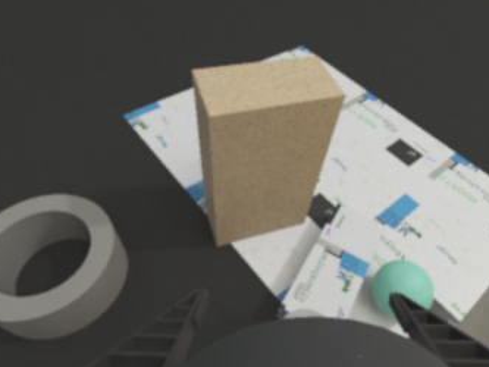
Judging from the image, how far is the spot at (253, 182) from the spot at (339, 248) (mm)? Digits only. 109
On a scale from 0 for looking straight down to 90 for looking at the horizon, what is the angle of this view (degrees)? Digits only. 39
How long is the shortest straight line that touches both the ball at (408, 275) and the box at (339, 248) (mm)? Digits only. 8
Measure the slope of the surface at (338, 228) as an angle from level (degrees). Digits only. 0
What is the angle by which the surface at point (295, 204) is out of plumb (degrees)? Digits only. 0
